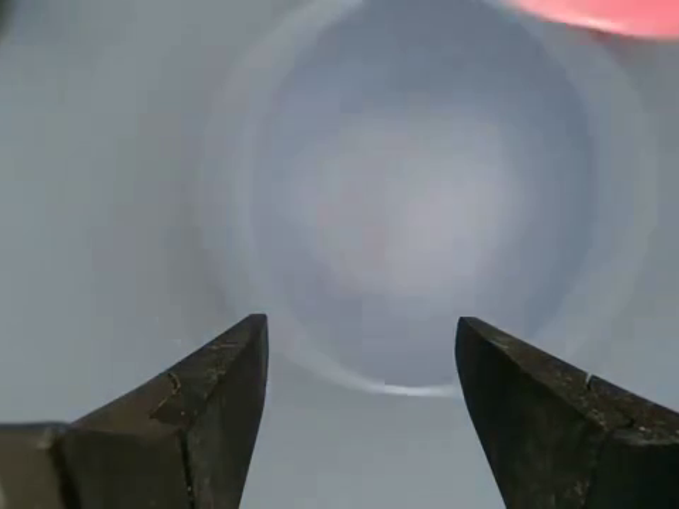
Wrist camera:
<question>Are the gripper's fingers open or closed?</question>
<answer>The gripper's fingers are open.</answer>
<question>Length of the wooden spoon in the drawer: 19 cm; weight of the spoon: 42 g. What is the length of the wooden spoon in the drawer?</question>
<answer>19 cm</answer>
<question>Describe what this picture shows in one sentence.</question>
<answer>A blurry close-up of two dark gripper fingers in front of a round, bluish-grey bowl-like object on a grey surface, with part of something red at the top right.</answer>
<question>how far away is the blue bowl seen at (415, 184) from the camera in this shot</question>
<answer>roughly 216 millimeters</answer>
